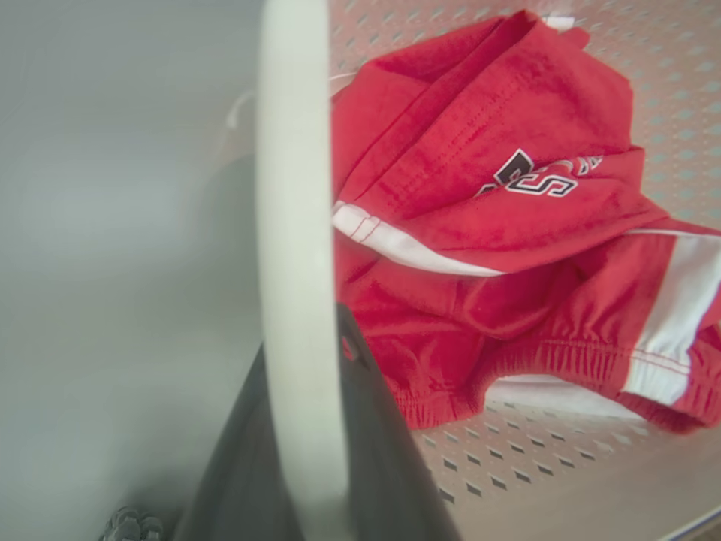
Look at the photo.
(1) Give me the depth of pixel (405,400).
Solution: It's 18.4 cm away.
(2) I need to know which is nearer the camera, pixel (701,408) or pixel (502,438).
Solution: It looks like pixel (701,408) is nearer.
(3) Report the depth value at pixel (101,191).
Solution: Maybe 17.6 cm.
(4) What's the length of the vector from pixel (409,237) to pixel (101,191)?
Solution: Around 15.6 cm.
